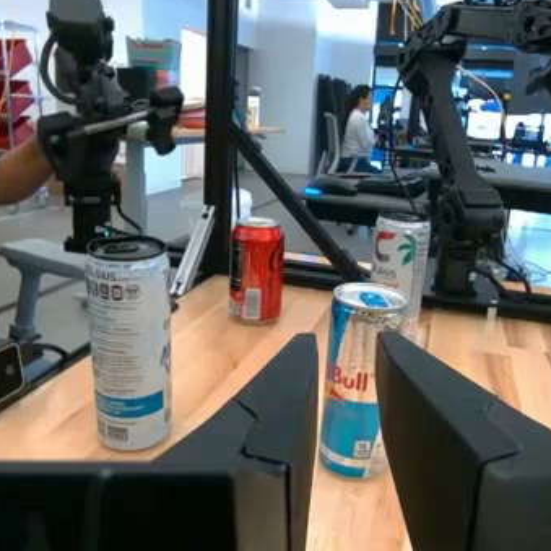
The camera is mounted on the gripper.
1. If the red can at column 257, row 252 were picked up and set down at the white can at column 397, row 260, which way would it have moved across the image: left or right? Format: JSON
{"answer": "right"}
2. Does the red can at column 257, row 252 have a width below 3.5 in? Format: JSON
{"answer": true}
